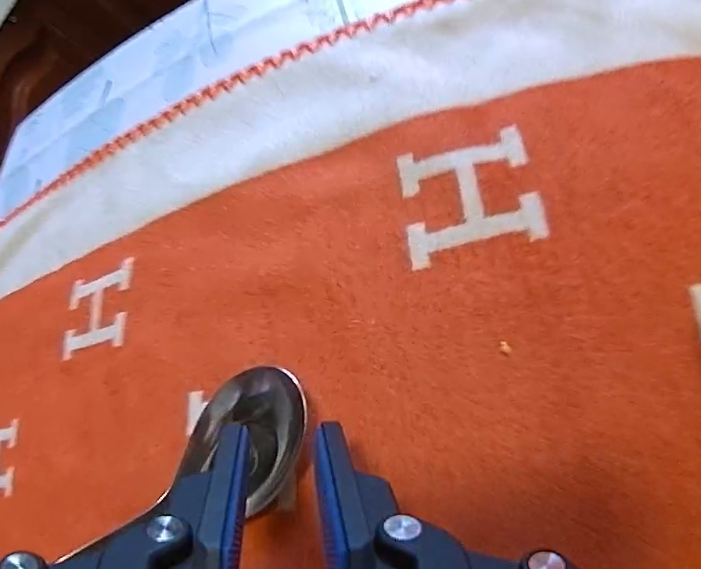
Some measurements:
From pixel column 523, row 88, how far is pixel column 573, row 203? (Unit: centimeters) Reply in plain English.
roughly 5.2 centimeters
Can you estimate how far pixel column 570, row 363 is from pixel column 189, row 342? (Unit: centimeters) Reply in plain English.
Roughly 13.5 centimeters in a straight line.
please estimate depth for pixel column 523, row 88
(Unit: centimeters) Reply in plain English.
Roughly 16.1 centimeters.
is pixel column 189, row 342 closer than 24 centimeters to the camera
Yes.
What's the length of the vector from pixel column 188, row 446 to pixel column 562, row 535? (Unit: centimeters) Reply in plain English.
approx 12.4 centimeters
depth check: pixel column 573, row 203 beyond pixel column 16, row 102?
No.
